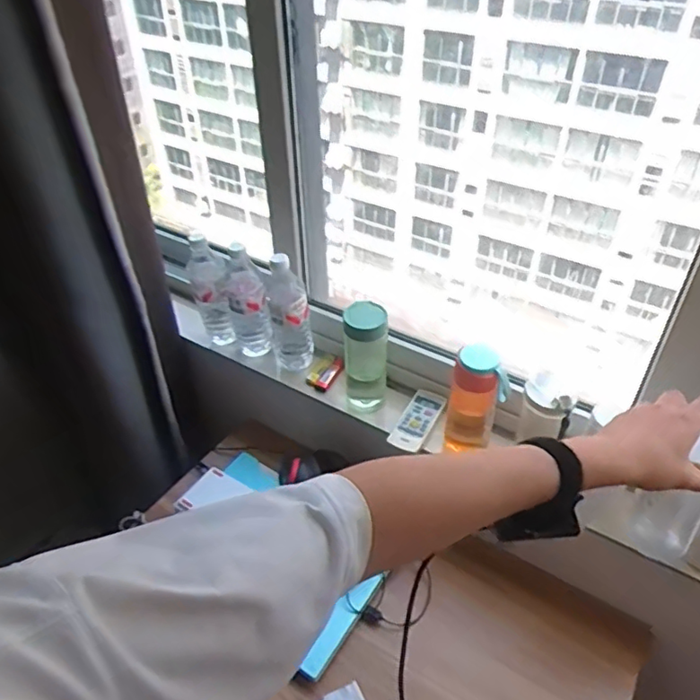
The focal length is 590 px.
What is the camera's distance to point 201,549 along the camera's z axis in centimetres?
31.4

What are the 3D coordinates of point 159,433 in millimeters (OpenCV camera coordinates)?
(-385, 169, 1184)

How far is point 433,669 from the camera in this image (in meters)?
0.853

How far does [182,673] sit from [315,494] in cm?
12.8

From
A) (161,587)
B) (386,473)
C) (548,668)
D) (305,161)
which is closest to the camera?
(161,587)

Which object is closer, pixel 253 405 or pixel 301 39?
pixel 301 39

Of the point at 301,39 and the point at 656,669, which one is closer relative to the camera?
the point at 301,39

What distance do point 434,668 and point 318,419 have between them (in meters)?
0.467

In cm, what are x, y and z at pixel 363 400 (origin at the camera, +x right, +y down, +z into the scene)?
(2.5, 9.0, 103.6)

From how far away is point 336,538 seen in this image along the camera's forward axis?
364 millimetres

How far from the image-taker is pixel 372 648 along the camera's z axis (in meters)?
0.881

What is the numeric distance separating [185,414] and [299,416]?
241 mm

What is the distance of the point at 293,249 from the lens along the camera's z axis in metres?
1.077

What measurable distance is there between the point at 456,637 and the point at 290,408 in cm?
49.7

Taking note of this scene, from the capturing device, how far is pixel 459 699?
2.717 feet

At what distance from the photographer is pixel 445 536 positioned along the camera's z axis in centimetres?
43.2

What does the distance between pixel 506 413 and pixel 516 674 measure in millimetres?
384

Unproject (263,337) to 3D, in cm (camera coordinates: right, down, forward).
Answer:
(-16.7, -2.3, 113.4)

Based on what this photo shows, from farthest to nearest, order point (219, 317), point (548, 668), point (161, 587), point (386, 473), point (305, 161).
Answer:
point (219, 317) → point (305, 161) → point (548, 668) → point (386, 473) → point (161, 587)

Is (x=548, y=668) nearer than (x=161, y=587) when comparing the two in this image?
No

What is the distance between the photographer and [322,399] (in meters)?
1.083

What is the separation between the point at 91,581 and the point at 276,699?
0.680 m

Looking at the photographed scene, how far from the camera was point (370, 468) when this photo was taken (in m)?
0.423
